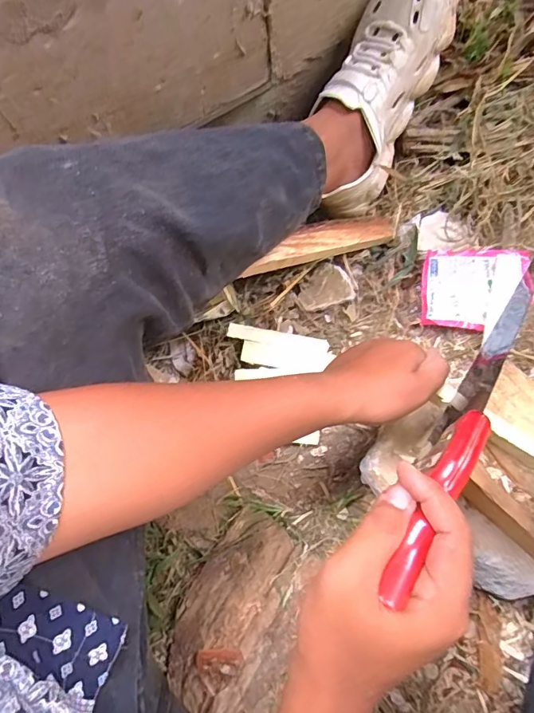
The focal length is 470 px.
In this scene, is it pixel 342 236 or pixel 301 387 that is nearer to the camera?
pixel 301 387

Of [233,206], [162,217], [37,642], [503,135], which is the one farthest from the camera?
[503,135]

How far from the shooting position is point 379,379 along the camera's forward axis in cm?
38.9

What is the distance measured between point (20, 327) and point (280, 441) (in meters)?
0.194

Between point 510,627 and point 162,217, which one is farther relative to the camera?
point 510,627

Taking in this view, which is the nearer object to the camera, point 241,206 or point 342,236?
point 241,206

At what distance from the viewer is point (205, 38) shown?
1.704 feet

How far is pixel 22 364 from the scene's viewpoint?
283 millimetres

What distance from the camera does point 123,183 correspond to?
32.9 cm

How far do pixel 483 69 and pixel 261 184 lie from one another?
0.427 metres

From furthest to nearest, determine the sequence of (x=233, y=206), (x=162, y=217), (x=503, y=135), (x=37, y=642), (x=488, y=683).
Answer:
(x=503, y=135) > (x=488, y=683) > (x=233, y=206) > (x=162, y=217) > (x=37, y=642)

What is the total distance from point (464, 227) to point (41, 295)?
21.64 inches

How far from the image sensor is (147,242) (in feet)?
1.104

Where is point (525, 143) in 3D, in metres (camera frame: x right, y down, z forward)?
(0.351, -0.290, 0.633)

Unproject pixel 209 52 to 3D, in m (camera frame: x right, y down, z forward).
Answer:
(-0.066, -0.348, 0.534)

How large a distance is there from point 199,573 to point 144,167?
445 millimetres

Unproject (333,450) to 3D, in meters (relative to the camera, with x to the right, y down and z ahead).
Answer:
(0.084, 0.118, 0.588)

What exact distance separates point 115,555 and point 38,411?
0.131 m

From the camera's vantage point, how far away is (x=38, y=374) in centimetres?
29.0

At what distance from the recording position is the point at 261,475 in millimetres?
585

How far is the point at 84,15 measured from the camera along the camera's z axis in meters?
0.437

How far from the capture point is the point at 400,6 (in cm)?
53.4

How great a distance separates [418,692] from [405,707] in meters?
0.022
